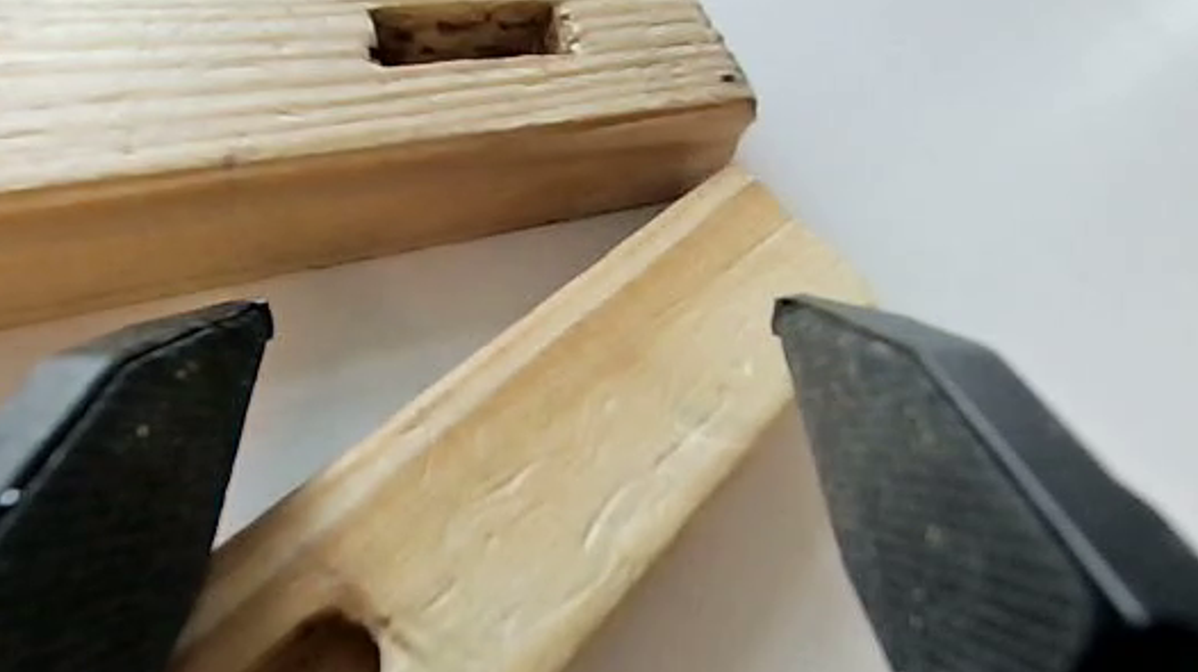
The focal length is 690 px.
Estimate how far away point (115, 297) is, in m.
0.11
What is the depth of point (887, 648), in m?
0.07
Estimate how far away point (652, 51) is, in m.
0.13
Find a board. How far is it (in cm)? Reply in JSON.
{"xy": [406, 602], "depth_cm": 8.0}
